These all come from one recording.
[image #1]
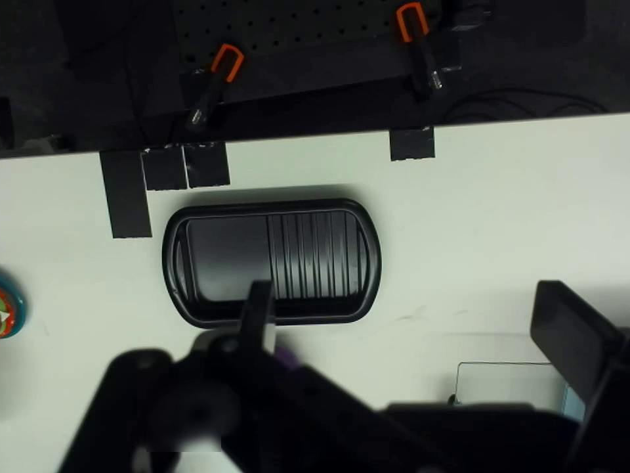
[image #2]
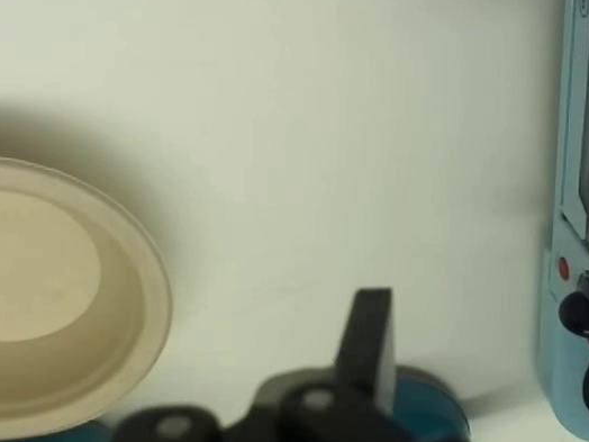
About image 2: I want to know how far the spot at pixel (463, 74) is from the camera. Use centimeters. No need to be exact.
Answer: Approximately 41 cm
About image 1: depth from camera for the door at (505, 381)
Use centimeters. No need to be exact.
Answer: Approximately 63 cm
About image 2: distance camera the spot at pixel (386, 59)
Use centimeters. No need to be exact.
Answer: Approximately 40 cm
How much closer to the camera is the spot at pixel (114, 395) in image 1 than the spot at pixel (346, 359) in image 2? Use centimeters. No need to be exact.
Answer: 3 cm
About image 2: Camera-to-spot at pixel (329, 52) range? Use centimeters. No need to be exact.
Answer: Approximately 40 cm
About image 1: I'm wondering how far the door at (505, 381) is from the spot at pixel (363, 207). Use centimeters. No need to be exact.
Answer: Approximately 30 cm
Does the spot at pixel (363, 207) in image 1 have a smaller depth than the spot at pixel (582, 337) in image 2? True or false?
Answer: False
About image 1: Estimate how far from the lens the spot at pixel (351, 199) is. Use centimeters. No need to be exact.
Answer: Approximately 55 cm
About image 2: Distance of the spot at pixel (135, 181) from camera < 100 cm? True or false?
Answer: True
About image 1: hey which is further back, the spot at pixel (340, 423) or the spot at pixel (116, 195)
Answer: The spot at pixel (116, 195)
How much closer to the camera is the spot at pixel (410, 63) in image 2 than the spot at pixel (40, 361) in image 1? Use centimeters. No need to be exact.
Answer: 25 cm
